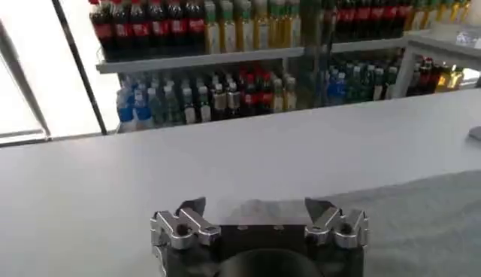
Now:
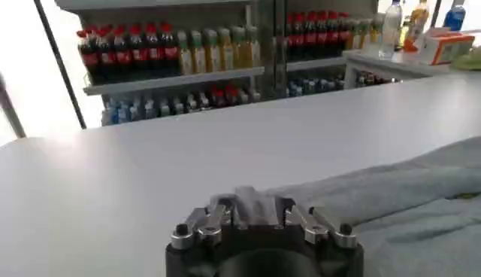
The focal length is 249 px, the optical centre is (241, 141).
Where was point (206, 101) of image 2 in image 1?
[233, 86]
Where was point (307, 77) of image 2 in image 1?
[352, 60]
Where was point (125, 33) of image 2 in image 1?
[143, 1]
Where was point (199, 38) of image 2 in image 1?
[230, 9]
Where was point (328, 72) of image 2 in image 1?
[376, 54]
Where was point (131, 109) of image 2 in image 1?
[149, 90]
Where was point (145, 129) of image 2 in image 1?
[166, 144]
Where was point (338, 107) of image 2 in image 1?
[445, 124]
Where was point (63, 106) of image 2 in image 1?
[78, 80]
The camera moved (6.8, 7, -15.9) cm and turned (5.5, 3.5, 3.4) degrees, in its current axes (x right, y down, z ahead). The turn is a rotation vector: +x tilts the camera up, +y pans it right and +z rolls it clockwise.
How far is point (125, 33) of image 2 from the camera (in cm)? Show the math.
Same point in image 1: (143, 1)
Lens distortion: small
Corrected for the turn = (143, 1) rotated by (-5.5, -3.5, -3.4) degrees = (123, 34)
Disparity in x = 123 − 125 = -2 px, too small to triangulate
Estimated depth ≈ 115.1 cm
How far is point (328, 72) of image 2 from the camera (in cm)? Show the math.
Same point in image 1: (376, 54)
Lens distortion: small
Corrected for the turn = (376, 54) rotated by (-5.5, -3.5, -3.4) degrees = (349, 75)
Disparity in x = 349 − 328 = 21 px
Pixels from centre = 349 − 241 = 108 px
Depth = (focal length × move right − pixels from centre × move ahead) ÷ disparity = (249 × 6.8 − 108 × (-15.9)) ÷ 21 = (1693.2 − (-1717.2)) ÷ 21 = 3410.4 ÷ 21 = 162.4 cm
